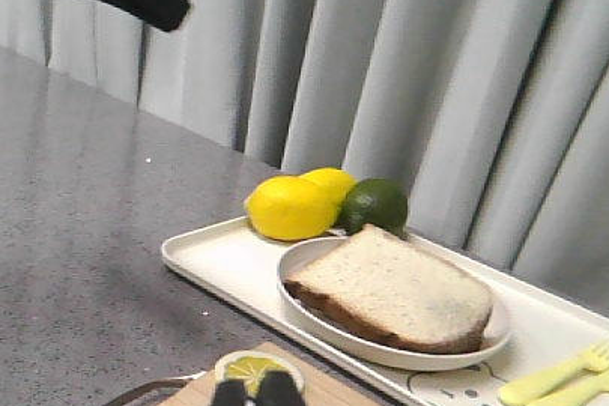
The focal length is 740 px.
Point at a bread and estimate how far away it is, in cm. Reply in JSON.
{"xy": [394, 295], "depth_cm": 56.3}
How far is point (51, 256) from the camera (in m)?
0.631
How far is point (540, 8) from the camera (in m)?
0.716
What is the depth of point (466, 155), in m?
0.777
